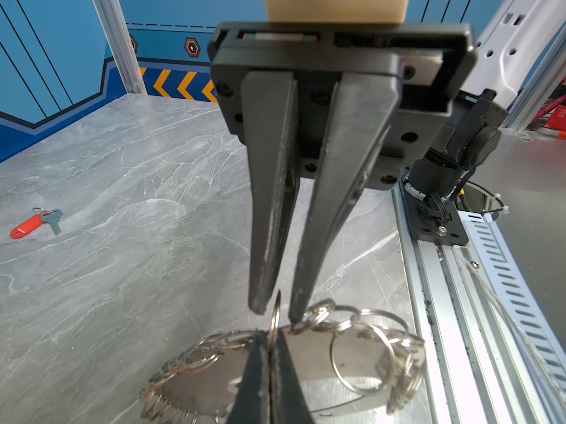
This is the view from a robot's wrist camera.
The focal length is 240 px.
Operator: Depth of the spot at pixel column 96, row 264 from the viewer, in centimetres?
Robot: 28cm
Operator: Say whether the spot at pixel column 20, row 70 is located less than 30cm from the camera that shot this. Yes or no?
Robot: No
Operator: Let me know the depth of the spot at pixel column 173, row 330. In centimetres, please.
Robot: 24cm
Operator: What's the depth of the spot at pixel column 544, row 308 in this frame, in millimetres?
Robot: 278mm
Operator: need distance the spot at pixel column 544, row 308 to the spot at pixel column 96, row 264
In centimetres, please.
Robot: 51cm
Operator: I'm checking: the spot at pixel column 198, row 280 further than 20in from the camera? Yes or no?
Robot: No
